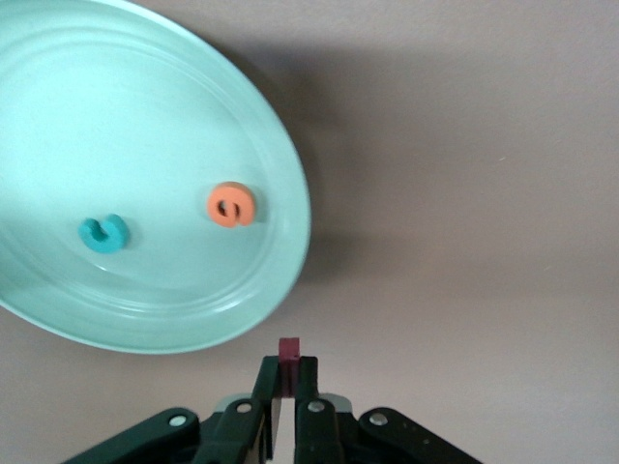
For my depth test, please say which of the spot at pixel 570,222 and the green plate seen at 145,117 is the farther object.
Answer:
the spot at pixel 570,222
If I'm looking through this camera, how far away is the spot at pixel 52,16? A rough figure will do.
Answer:
approx. 15 cm
How far away from the viewer does the spot at pixel 72,192 sit? A rough figure will do.
Answer:
approx. 20 cm
Which is nearest the camera out of the spot at pixel 452,425 and the spot at pixel 120,201?
Answer:
the spot at pixel 120,201
Is the spot at pixel 129,187 at less than 11 cm from the camera? Reply YES or NO.
Answer:
NO
Quick sanity check: the spot at pixel 565,146 more than 10 cm out from the camera? Reply YES or NO.
Answer:
YES
Roughly how far is the spot at pixel 72,192 from the green plate seen at 145,117 in the actual scene? A rough figure will do.
Answer:
approx. 6 cm
